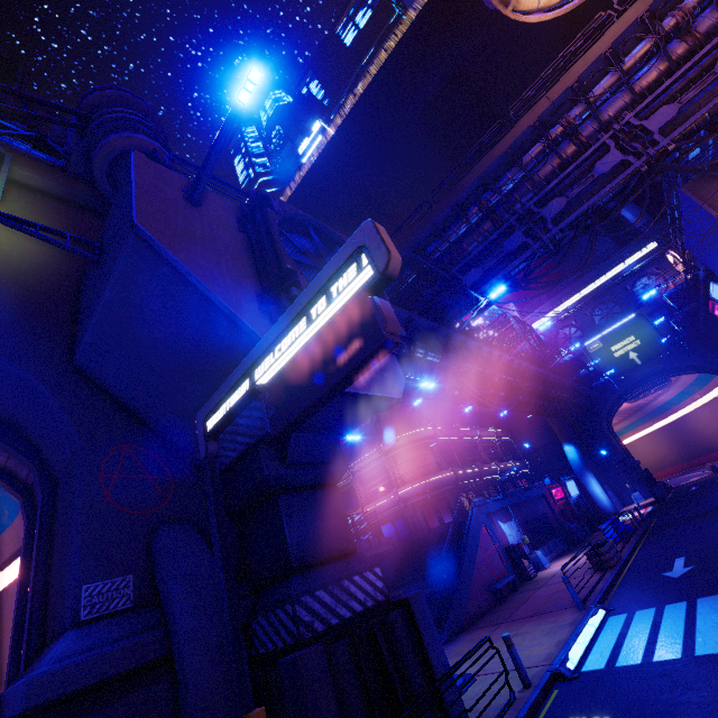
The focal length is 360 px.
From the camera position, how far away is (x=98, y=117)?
13.3 m

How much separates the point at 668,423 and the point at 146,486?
79577 millimetres

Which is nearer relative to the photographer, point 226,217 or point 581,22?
point 226,217

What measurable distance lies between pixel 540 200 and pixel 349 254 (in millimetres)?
18517

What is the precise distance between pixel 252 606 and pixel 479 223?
20.7 meters

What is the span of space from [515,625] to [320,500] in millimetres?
10381

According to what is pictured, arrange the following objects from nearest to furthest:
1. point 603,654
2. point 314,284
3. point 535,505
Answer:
point 314,284 → point 603,654 → point 535,505

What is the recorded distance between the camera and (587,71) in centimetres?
1611

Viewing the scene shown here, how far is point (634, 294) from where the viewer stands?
4650 cm

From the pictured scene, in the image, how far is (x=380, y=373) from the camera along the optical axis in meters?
10.1

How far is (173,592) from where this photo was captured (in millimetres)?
7402

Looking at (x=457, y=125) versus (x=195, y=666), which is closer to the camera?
(x=195, y=666)

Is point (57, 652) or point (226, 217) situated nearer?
point (57, 652)

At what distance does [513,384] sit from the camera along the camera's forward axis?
25781mm

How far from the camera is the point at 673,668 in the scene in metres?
7.50

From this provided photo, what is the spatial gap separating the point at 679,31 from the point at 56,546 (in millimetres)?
28426

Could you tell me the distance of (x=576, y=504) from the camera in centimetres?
3850

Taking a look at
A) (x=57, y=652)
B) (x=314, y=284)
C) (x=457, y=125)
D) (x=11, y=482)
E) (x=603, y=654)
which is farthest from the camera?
(x=457, y=125)

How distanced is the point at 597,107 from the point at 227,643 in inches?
931

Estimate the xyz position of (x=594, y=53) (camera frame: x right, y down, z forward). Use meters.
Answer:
(10.37, -13.49, 15.84)

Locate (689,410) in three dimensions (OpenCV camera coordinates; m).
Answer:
(52.63, 8.13, 57.19)

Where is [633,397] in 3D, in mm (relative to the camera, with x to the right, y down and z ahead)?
(36245, 5114, 47438)

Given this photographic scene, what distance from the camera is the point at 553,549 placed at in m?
26.3
